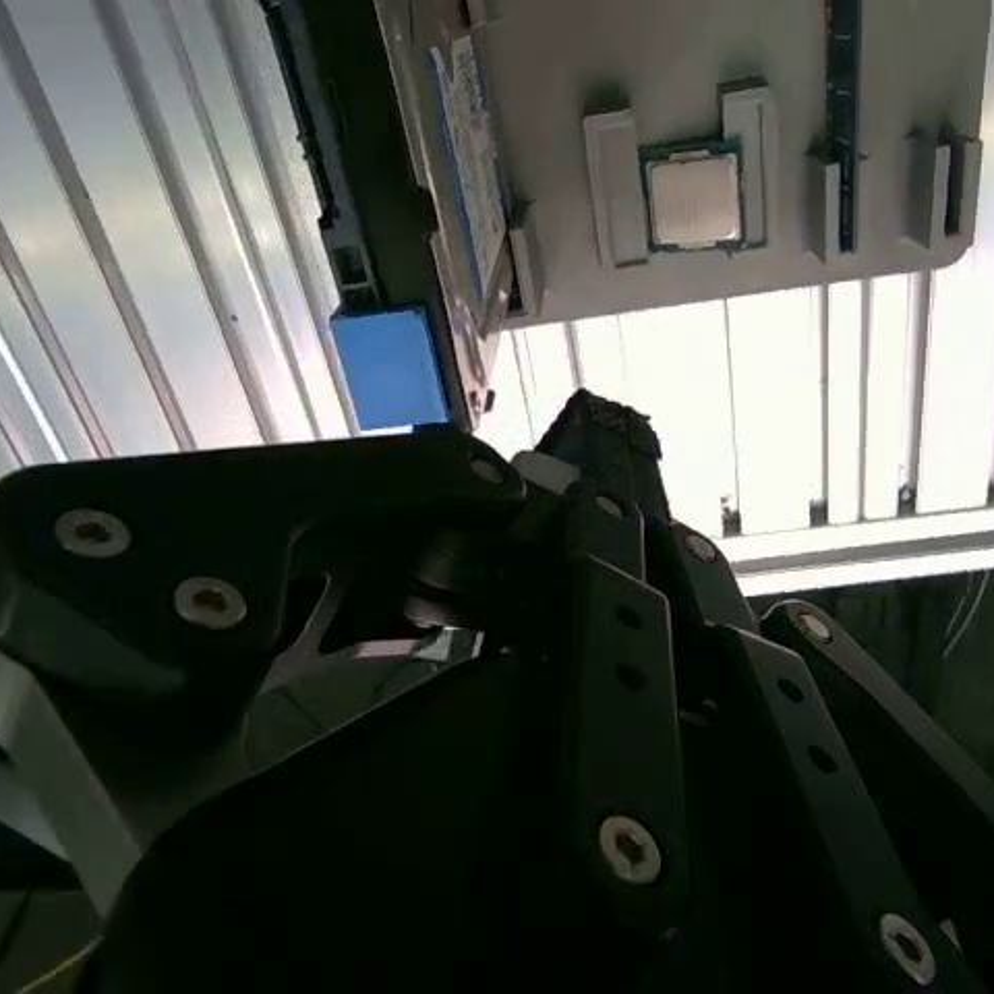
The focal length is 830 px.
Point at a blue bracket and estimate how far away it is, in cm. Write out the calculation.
Pixel: (392, 367)
Edge pixels: (344, 377), (439, 355)
Size in the image = √((439 − 344)² + (377 − 355)²) = 98 px
Physical size ≈ 2.2 cm
Depth = focal length × physical size / size in the image = 830 × 2.2 / 98 = 18.6 cm
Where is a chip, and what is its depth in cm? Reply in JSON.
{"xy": [692, 197], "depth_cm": 29.2}
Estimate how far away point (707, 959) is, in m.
0.064
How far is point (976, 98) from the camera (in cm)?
28.1
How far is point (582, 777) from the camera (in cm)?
6.7
